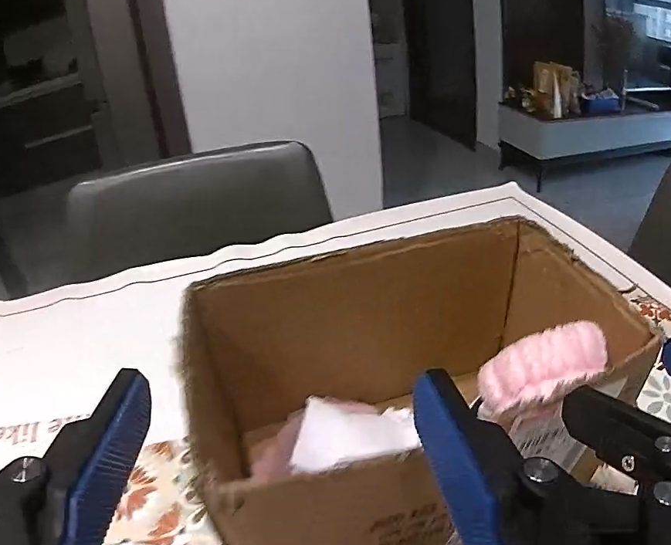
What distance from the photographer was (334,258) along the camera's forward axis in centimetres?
28.9

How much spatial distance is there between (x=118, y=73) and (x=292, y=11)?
0.568m

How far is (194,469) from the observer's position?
0.166m

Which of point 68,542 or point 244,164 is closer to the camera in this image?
point 68,542

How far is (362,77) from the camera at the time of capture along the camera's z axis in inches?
53.55

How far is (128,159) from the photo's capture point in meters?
1.432

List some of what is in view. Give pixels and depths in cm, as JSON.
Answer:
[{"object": "open cardboard box", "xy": [327, 510], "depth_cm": 17.9}]

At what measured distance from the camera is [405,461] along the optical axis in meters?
0.171

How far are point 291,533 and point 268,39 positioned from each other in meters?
1.294

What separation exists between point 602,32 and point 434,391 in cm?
300.6

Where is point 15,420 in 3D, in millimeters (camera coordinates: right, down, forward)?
(-303, 147, 365)

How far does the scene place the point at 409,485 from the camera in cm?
18.4

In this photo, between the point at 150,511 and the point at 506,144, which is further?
the point at 506,144

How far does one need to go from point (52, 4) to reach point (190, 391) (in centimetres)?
345.9

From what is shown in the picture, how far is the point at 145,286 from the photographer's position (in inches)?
21.46

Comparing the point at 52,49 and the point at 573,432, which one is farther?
the point at 52,49

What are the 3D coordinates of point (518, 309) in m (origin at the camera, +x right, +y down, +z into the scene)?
(0.137, 0.028, 0.337)

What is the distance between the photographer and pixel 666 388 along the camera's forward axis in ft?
1.137
